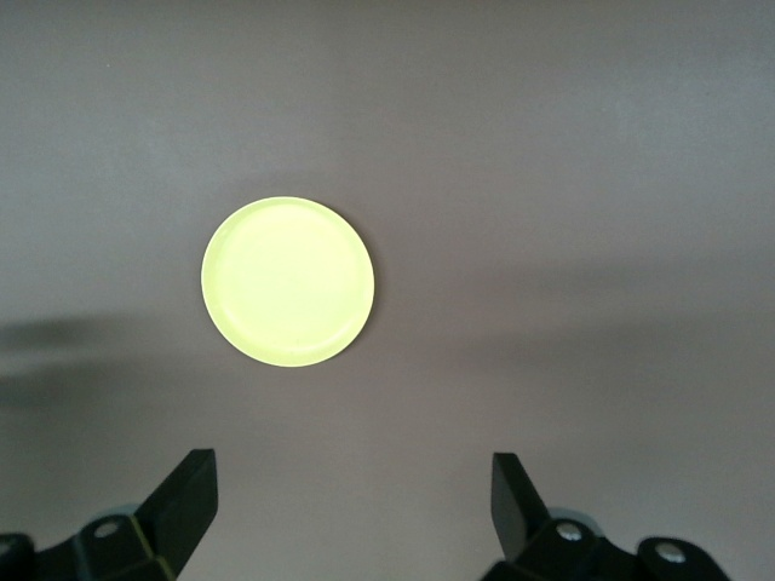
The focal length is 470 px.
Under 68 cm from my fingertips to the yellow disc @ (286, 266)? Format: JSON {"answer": true}
